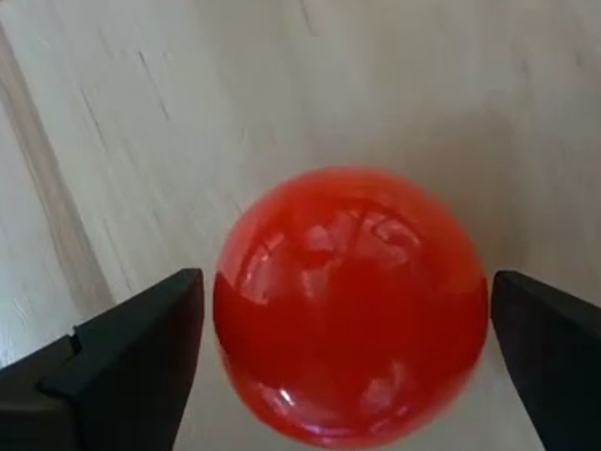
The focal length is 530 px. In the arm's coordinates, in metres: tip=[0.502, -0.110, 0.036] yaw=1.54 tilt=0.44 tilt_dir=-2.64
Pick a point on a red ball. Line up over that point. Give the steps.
Red ball: at (353, 283)
Spot straight below the gripper: (350, 292)
Error right in the picture ≈ 0.003 m
Error up in the picture ≈ 0.003 m
Picture right, in the arm's axes = (cos(yaw), sin(yaw)) = (cos(1.54), sin(1.54)) = (0.031, 1.000)
Picture up, in the arm's axes = (-sin(yaw), cos(yaw)) = (-1.000, 0.031)
Move = error right · picture right + error up · picture up = 0.003 · (0.031, 1.000) + 0.003 · (-1.000, 0.031) = (-0.003, 0.003) m
Goal = tip + move = (0.502, -0.110) + (-0.003, 0.003) = (0.499, -0.107) m
Distance to move = √((-0.003)² + 0.003²) = 0.004 m
Already lined up (within 0.02 m)? 0.004 < 0.02, so yes
